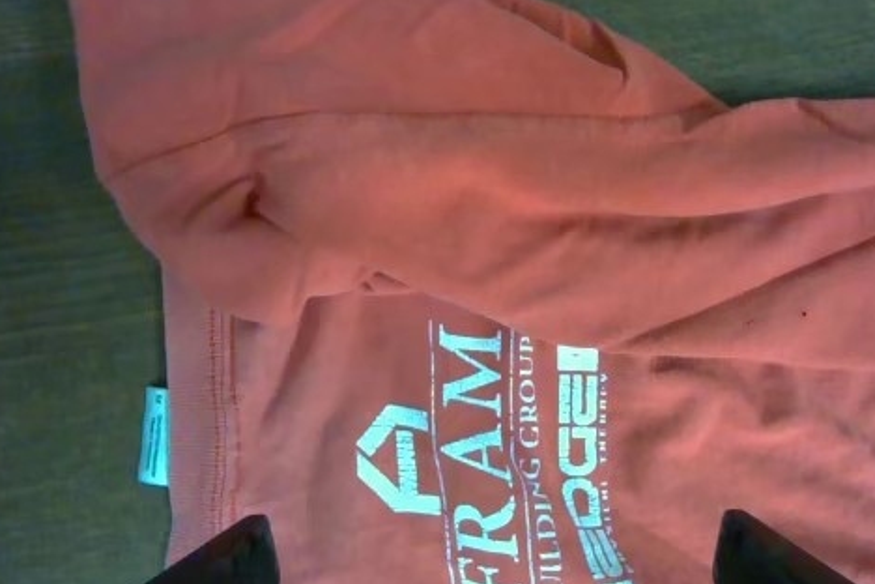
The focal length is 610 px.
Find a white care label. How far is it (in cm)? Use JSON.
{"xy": [156, 423], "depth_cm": 21.3}
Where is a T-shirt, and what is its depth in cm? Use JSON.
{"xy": [584, 307], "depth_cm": 21.1}
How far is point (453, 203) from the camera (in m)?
0.20
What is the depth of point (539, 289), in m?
0.21
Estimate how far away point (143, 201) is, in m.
0.18
